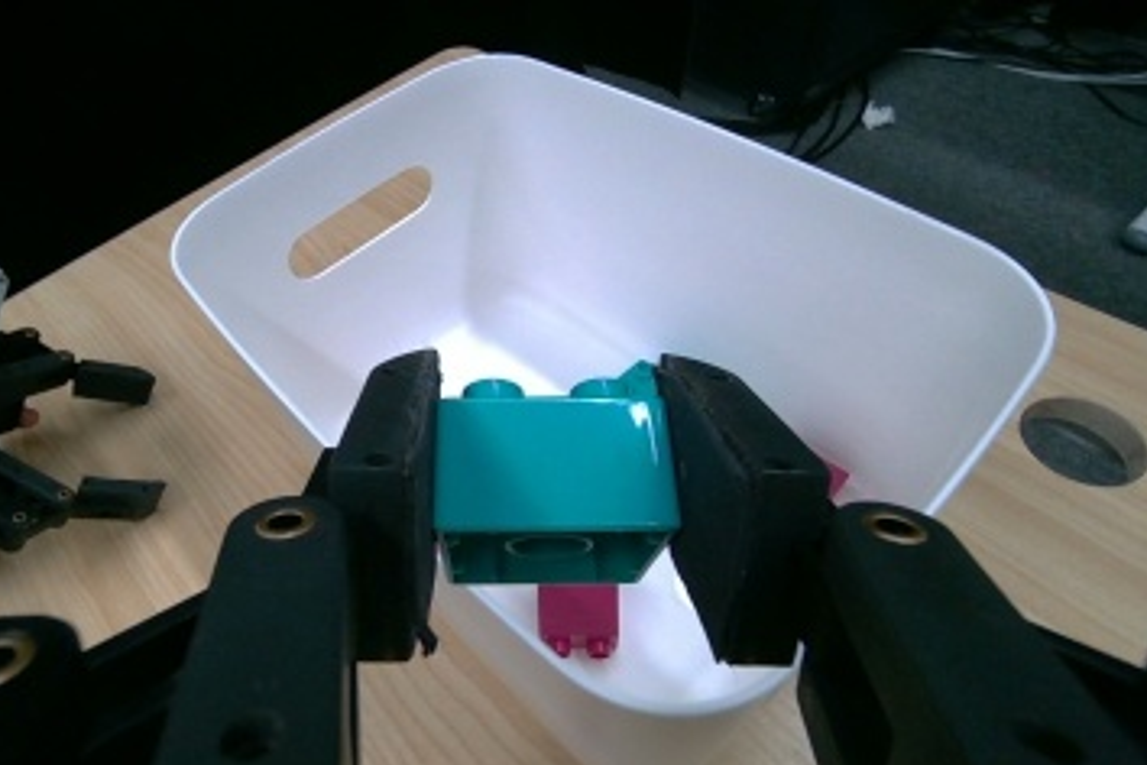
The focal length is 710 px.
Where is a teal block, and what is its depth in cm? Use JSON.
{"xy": [555, 504], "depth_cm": 9.4}
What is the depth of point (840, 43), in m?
1.426
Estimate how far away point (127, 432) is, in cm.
40.9
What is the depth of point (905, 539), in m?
0.069
